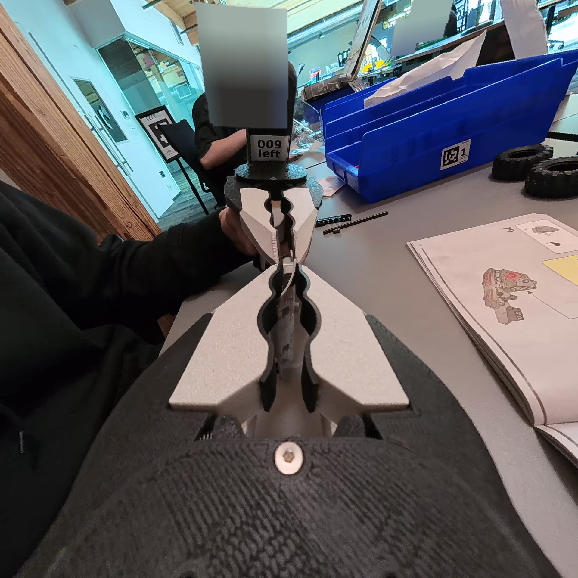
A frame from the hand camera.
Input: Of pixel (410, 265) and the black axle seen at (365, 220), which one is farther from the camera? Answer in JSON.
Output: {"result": "black axle seen at (365, 220)"}
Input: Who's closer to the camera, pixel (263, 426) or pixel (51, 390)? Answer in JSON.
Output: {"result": "pixel (263, 426)"}
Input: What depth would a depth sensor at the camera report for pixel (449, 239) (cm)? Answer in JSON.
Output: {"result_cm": 26.0}
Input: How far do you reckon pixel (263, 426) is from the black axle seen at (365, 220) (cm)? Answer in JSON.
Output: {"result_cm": 29.6}
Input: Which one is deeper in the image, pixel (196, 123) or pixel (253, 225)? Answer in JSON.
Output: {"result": "pixel (196, 123)"}
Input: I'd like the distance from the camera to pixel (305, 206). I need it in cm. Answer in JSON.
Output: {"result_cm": 20.4}
